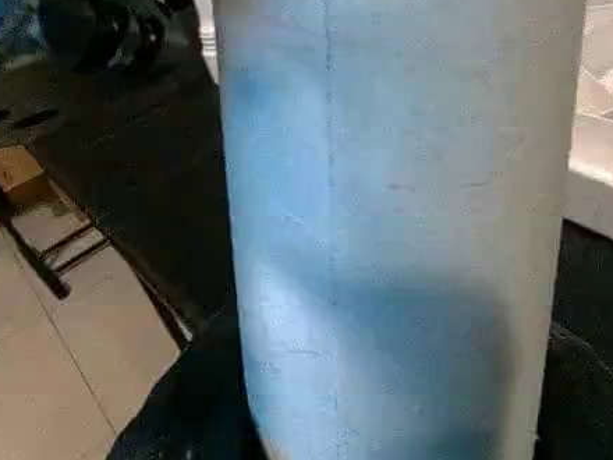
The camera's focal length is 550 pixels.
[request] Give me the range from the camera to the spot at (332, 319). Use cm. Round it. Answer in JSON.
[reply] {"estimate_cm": 6}
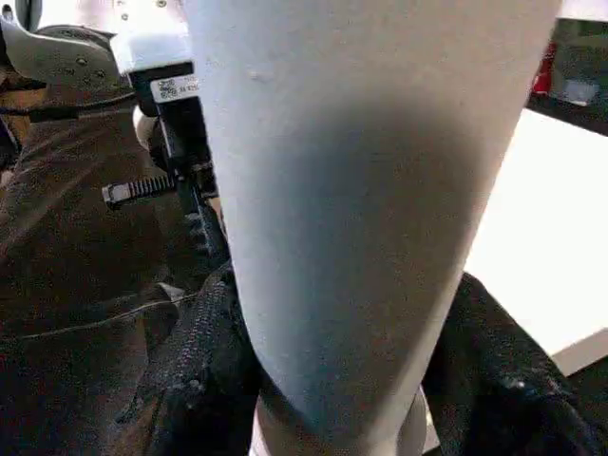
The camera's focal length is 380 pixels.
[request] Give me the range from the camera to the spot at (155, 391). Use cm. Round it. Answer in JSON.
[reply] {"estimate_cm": 6}
